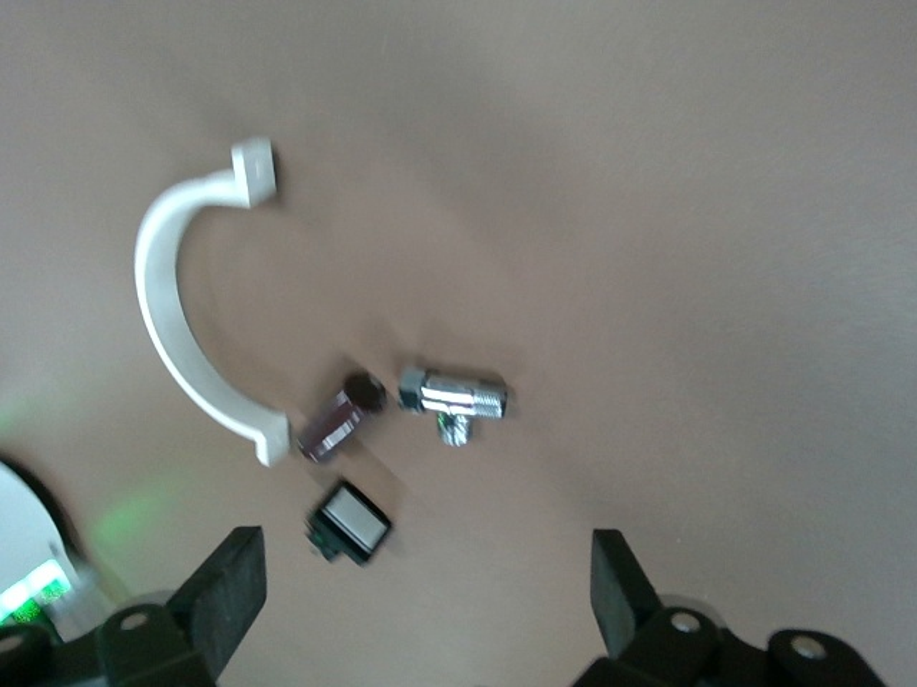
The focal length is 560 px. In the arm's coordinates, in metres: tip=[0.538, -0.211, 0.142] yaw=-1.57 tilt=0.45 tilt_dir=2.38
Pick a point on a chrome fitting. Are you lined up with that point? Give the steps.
Chrome fitting: pixel (454, 398)
Going straight down, the gripper lands at: (533, 359)
Offset right in the picture ≈ -0.038 m
Offset up in the picture ≈ -0.020 m
Picture right, in the arm's axes = (cos(yaw), sin(yaw)) = (cos(-1.57), sin(-1.57)) = (0.001, -1.000)
Picture up, in the arm's axes = (-sin(yaw), cos(yaw)) = (1.000, 0.001)
Move = offset right × picture right + offset up × picture up = -0.038 × (0.001, -1.000) + (-0.020) × (1.000, 0.001) = (-0.020, 0.038) m
Target = tip + move = (0.538, -0.211) + (-0.020, 0.038) = (0.518, -0.173) m
Distance to move = √((-0.020)² + 0.038²) = 0.043 m
Lined up (within 0.02 m)? 0.043 ≥ 0.02, so no
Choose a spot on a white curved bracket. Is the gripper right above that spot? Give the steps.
White curved bracket: pixel (179, 329)
Going straight down, the gripper lands at: (533, 359)
Offset right in the picture ≈ -0.235 m
Offset up in the picture ≈ -0.008 m (measured in the arm's xy plane; from this camera angle, the point appears above the landing spot)
Picture right, in the arm's axes = (cos(yaw), sin(yaw)) = (cos(-1.57), sin(-1.57)) = (0.001, -1.000)
Picture up, in the arm's axes = (-sin(yaw), cos(yaw)) = (1.000, 0.001)
Move = offset right × picture right + offset up × picture up = -0.235 × (0.001, -1.000) + (-0.008) × (1.000, 0.001) = (-0.008, 0.235) m
Target = tip + move = (0.538, -0.211) + (-0.008, 0.235) = (0.530, 0.024) m
Distance to move = √((-0.008)² + 0.235²) = 0.235 m
Lined up (within 0.02 m)? 0.235 ≥ 0.02, so no
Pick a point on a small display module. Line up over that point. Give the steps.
Small display module: pixel (351, 523)
Going straight down, the gripper lands at: (533, 359)
Offset right in the picture ≈ -0.112 m
Offset up in the picture ≈ -0.126 m
Picture right, in the arm's axes = (cos(yaw), sin(yaw)) = (cos(-1.57), sin(-1.57)) = (0.001, -1.000)
Picture up, in the arm's axes = (-sin(yaw), cos(yaw)) = (1.000, 0.001)
Move = offset right × picture right + offset up × picture up = -0.112 × (0.001, -1.000) + (-0.126) × (1.000, 0.001) = (-0.126, 0.112) m
Target = tip + move = (0.538, -0.211) + (-0.126, 0.112) = (0.412, -0.099) m
Distance to move = √((-0.126)² + 0.112²) = 0.169 m
Lined up before moving (within 0.02 m)? 0.169 ≥ 0.02, so no
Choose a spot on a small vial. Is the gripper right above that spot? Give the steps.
Small vial: pixel (338, 420)
Going straight down, the gripper lands at: (533, 359)
Offset right in the picture ≈ -0.107 m
Offset up in the picture ≈ -0.042 m
Picture right, in the arm's axes = (cos(yaw), sin(yaw)) = (cos(-1.57), sin(-1.57)) = (0.001, -1.000)
Picture up, in the arm's axes = (-sin(yaw), cos(yaw)) = (1.000, 0.001)
Move = offset right × picture right + offset up × picture up = -0.107 × (0.001, -1.000) + (-0.042) × (1.000, 0.001) = (-0.042, 0.107) m
Target = tip + move = (0.538, -0.211) + (-0.042, 0.107) = (0.496, -0.104) m
Distance to move = √((-0.042)² + 0.107²) = 0.115 m
Lined up (within 0.02 m)? 0.115 ≥ 0.02, so no
